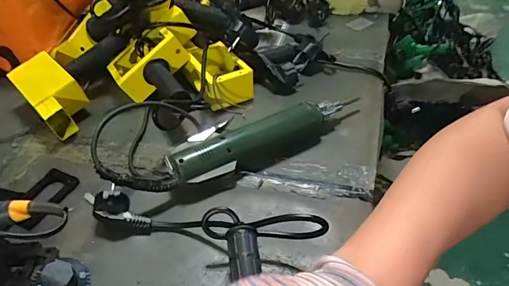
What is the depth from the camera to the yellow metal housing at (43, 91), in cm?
52.0
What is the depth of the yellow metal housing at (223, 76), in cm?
53.9
